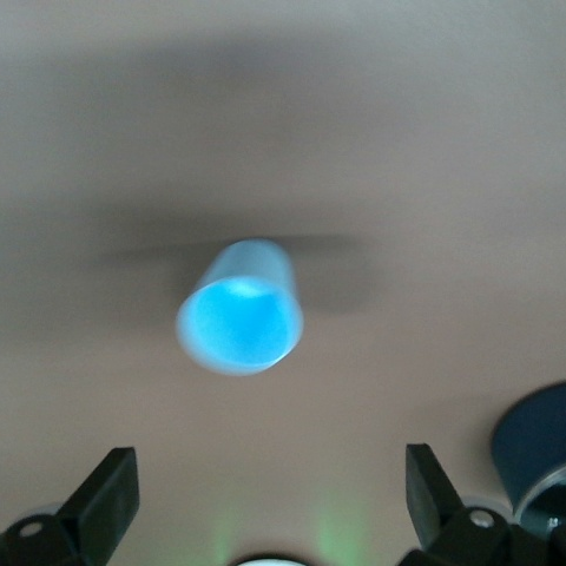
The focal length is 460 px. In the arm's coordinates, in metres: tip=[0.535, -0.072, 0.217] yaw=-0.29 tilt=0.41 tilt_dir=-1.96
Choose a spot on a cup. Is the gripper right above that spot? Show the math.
Cup: pixel (238, 323)
Spot straight below the gripper: (298, 218)
Gap right in the picture ≈ -0.047 m
Gap up in the picture ≈ -0.077 m
Picture right, in the arm's axes = (cos(yaw), sin(yaw)) = (cos(-0.29), sin(-0.29)) = (0.958, -0.286)
Picture up, in the arm's axes = (-sin(yaw), cos(yaw)) = (0.286, 0.958)
Move = gap right * picture right + gap up * picture up = -0.047 * (0.958, -0.286) + (-0.077) * (0.286, 0.958) = (-0.067, -0.060) m
Target = tip + move = (0.535, -0.072) + (-0.067, -0.060) = (0.468, -0.132) m
Distance to move = sqrt((-0.067)^2 + (-0.060)^2) = 0.090 m
Lined up (within 0.02 m)? 0.090 >= 0.02, so no
